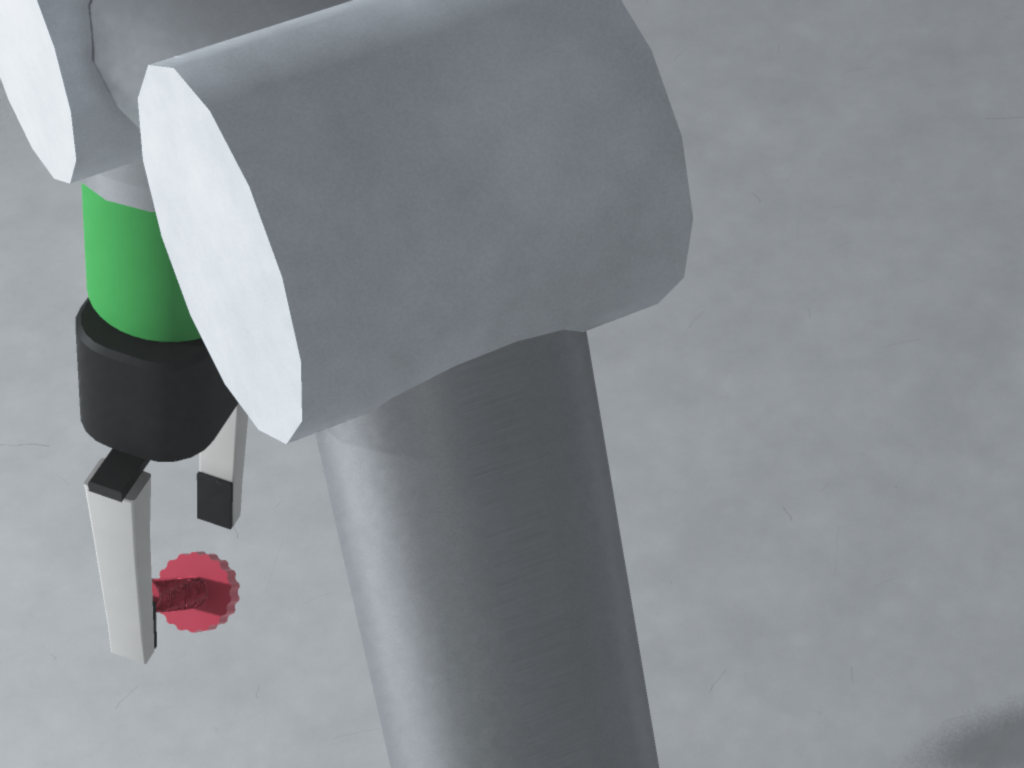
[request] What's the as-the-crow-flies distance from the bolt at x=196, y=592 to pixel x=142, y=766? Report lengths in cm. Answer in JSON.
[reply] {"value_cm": 28}
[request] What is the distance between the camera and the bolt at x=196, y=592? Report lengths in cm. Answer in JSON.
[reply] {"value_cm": 120}
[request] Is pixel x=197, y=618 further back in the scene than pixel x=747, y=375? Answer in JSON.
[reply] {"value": false}
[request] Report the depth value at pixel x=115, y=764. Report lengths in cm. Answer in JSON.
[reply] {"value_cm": 145}
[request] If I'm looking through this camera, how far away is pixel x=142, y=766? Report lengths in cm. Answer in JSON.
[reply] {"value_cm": 145}
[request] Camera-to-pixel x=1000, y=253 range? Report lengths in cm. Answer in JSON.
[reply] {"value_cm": 178}
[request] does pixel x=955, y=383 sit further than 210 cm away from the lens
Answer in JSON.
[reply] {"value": false}
